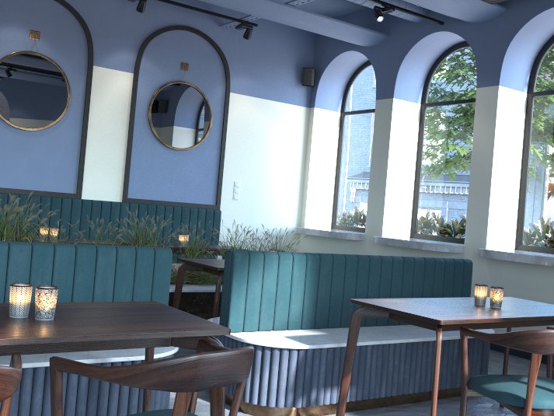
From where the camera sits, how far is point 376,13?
7113 mm

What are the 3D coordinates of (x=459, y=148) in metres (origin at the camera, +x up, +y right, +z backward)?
(0.69, 2.15, -7.98)

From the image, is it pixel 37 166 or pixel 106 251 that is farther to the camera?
pixel 37 166

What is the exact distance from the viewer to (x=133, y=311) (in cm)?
290

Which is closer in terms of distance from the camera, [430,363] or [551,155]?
[430,363]

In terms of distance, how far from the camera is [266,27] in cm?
926

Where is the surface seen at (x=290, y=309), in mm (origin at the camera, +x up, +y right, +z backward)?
(-657, 87, -4467)

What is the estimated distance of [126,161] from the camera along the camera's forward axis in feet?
27.1

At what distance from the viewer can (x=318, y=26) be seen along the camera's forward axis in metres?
8.04

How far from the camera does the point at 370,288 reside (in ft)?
15.9

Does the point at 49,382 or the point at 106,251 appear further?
the point at 106,251

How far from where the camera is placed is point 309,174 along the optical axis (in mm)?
9626

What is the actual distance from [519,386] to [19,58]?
20.8ft

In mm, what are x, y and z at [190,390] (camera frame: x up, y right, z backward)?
(-531, -250, -2036)

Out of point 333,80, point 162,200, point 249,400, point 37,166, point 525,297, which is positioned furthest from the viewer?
point 333,80

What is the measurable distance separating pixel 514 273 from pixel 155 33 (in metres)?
5.00

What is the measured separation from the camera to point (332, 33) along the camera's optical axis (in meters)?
8.23

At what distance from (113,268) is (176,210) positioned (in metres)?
4.79

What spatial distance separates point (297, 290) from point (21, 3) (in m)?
5.01

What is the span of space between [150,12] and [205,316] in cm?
406

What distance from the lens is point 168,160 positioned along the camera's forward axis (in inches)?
338

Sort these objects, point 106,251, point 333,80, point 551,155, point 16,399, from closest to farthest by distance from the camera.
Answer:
point 16,399
point 106,251
point 551,155
point 333,80

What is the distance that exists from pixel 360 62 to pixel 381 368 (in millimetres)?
5961
